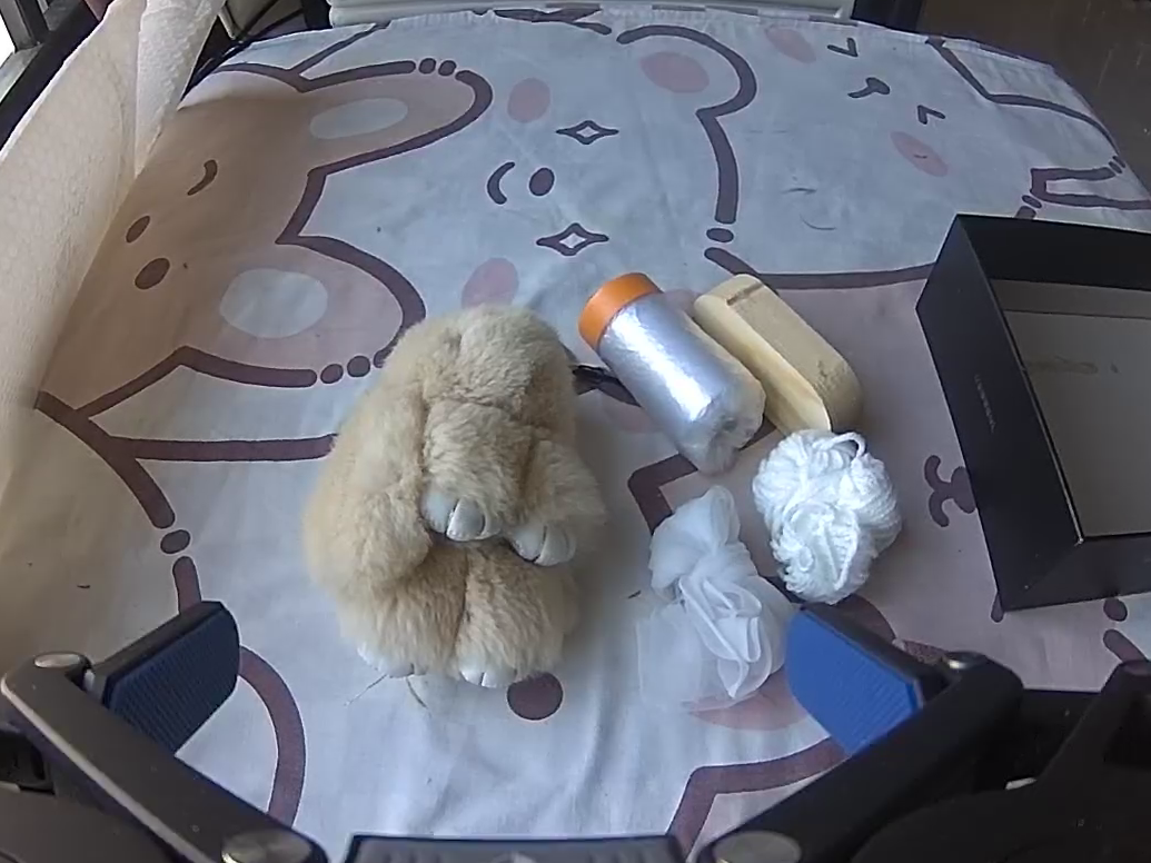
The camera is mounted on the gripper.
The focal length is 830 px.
Prompt: If you cut the picture in two and binned the half with the black box at (1134, 426), which half, right or left, did you bin?
Response: right

Prompt: Which is nearer to bumping into the top border of the picture: the orange cap at (615, 295) or the tan plush rabbit?
Response: the orange cap

Prompt: Suppose the white yarn ball is rotated so it points at the tan plush rabbit. Does it then point right or left in the camera's view?
Response: left

Prompt: Which side edge of the image, left or right, would the white yarn ball reach if pushed sideways along the longest route out?
Response: left

Prompt: Facing the same way as the lens, would the black box at (1134, 426) be off to your right or left?
Response: right

Prompt: When a scanner sweeps this picture from top to bottom, does it reach the tan plush rabbit earlier than the orange cap at (615, 295)?
Response: no

